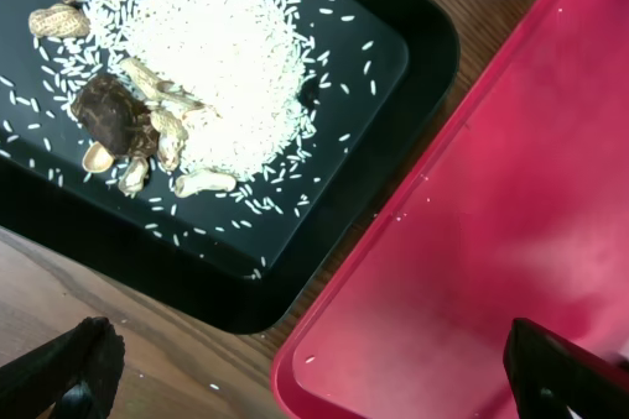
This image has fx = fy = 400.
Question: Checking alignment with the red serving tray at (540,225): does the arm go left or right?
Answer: right

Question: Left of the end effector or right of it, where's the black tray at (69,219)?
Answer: left

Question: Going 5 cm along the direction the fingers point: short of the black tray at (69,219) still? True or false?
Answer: true

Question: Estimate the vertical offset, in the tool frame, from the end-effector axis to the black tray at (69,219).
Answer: 3.1 cm down

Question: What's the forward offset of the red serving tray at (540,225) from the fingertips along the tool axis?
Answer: 14.4 cm

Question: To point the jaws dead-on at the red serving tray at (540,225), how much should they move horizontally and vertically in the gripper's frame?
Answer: 14.1 cm to the right / 5.2 cm down

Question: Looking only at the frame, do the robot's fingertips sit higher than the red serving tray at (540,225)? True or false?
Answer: false

